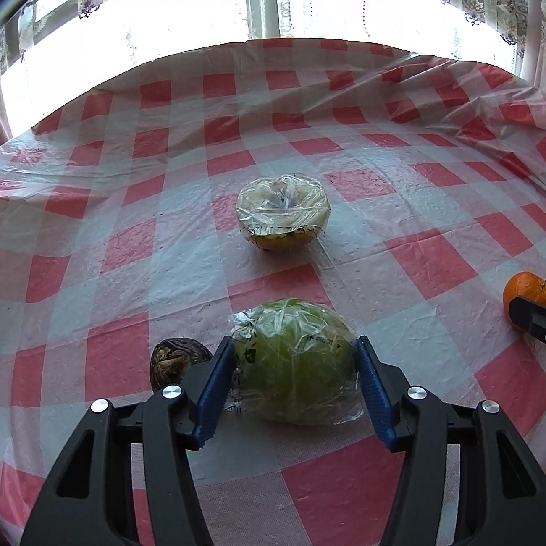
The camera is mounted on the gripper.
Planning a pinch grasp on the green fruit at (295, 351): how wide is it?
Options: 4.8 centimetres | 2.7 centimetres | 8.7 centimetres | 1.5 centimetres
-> 4.8 centimetres
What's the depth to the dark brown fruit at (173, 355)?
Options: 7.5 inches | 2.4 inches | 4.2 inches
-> 4.2 inches
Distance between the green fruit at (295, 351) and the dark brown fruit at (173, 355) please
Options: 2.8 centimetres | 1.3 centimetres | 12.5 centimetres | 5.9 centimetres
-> 5.9 centimetres
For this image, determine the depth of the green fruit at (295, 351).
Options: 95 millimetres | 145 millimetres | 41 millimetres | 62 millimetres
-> 95 millimetres
